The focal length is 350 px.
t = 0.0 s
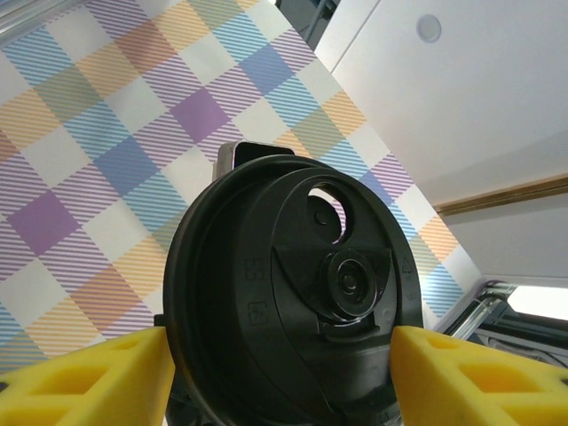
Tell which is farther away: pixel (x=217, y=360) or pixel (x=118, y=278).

pixel (x=118, y=278)

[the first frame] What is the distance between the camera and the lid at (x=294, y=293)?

about 8.9 centimeters

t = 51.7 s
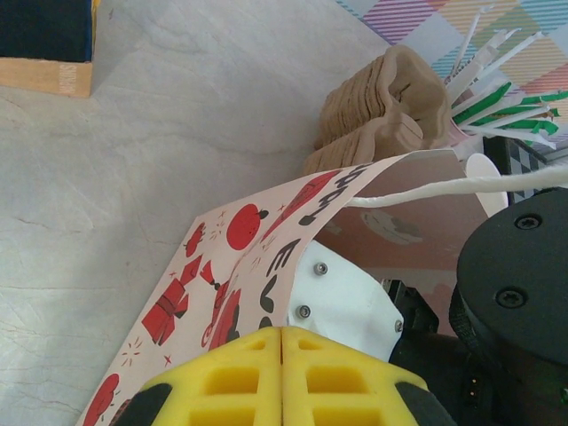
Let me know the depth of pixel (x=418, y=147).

about 35.4 centimeters

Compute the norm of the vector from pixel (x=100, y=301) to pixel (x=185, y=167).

about 15.3 centimeters

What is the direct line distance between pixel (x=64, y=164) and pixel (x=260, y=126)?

about 21.9 centimeters

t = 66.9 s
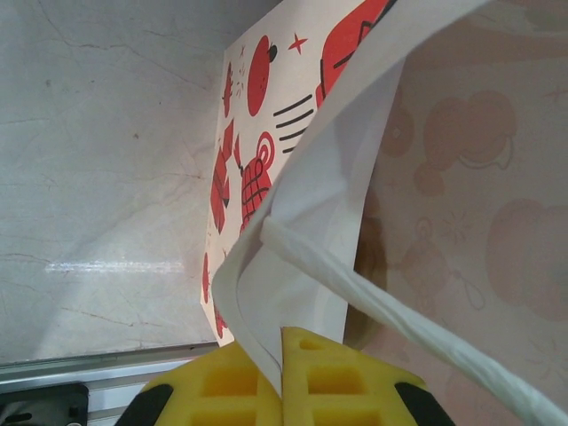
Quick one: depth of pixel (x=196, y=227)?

about 28.7 centimeters

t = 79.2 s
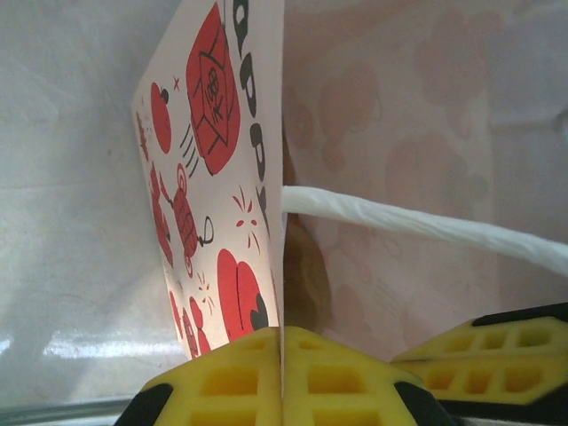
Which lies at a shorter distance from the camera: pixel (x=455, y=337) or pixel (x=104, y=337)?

pixel (x=455, y=337)

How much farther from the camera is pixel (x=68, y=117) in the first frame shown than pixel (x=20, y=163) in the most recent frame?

40.1 centimeters

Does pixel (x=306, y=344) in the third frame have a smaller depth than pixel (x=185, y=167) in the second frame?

yes

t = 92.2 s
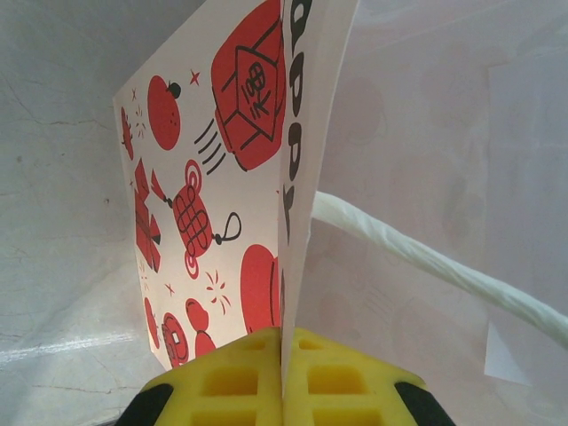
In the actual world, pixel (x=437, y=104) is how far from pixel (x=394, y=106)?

about 2.4 centimeters

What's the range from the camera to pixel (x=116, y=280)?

about 27.3 centimeters

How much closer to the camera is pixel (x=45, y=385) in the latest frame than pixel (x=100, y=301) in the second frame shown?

5.2 centimeters

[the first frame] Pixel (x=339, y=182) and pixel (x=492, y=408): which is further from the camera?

pixel (x=339, y=182)

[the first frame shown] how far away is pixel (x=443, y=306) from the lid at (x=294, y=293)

about 79.1 centimeters

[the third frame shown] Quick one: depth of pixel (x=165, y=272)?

about 28.6 centimeters

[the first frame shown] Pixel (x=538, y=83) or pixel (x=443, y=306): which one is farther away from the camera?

pixel (x=538, y=83)

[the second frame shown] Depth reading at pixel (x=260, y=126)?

about 43.4 centimeters

